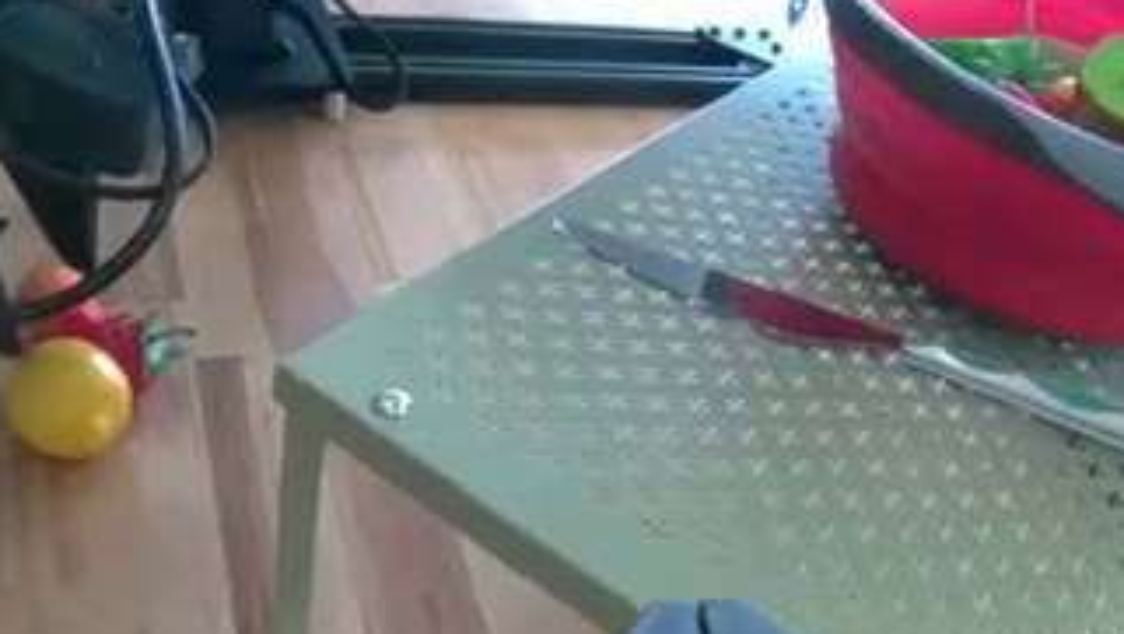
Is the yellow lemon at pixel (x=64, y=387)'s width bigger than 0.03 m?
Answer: yes
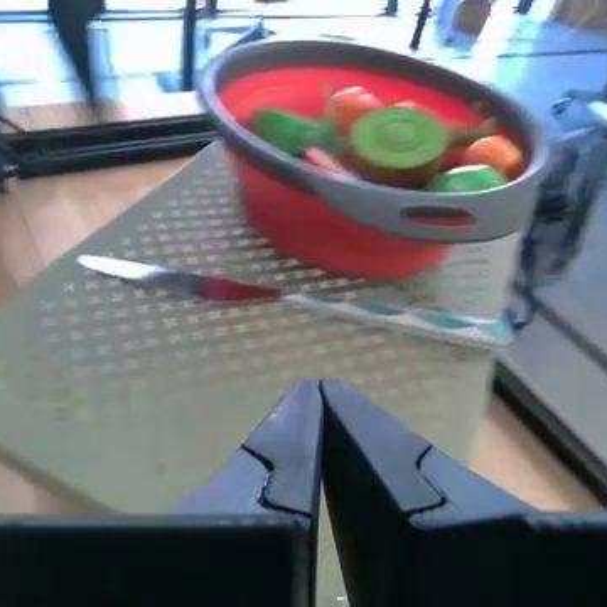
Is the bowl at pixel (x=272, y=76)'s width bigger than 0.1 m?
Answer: yes
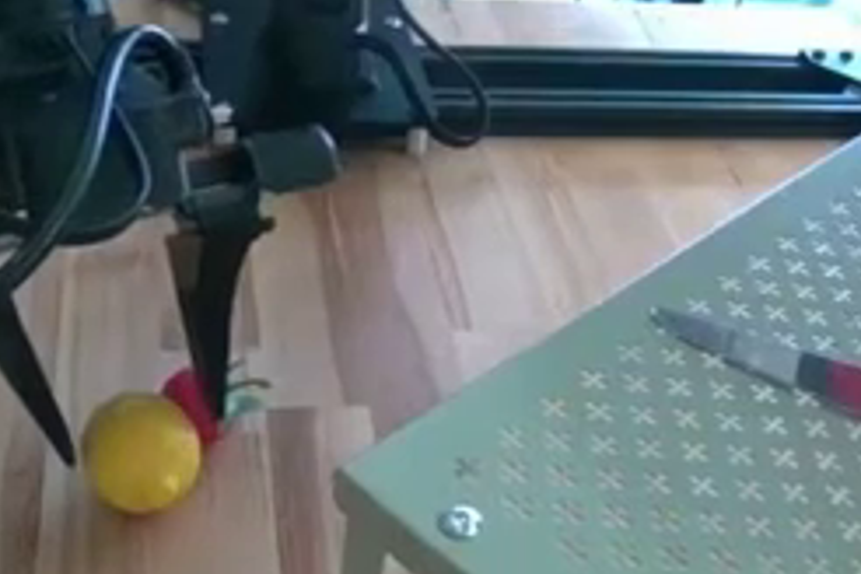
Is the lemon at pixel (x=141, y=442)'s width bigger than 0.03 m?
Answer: yes
